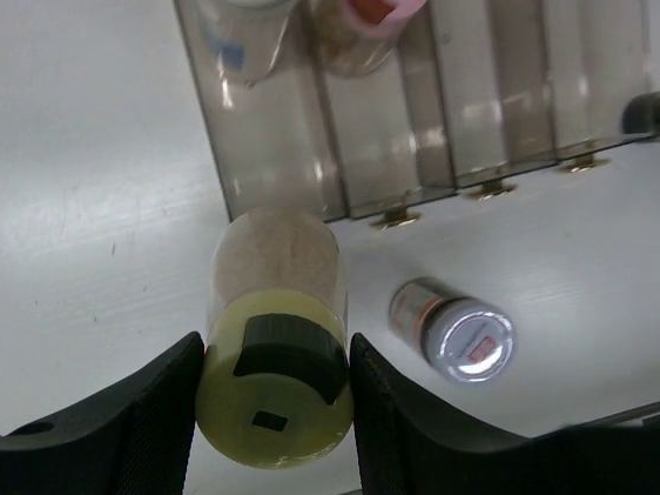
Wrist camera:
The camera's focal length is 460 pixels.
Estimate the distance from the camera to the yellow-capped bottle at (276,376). In this image, the depth of the yellow-capped bottle at (276,376) is roughly 125 mm.
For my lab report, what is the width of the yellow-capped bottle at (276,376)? The yellow-capped bottle at (276,376) has a width of 43 mm.
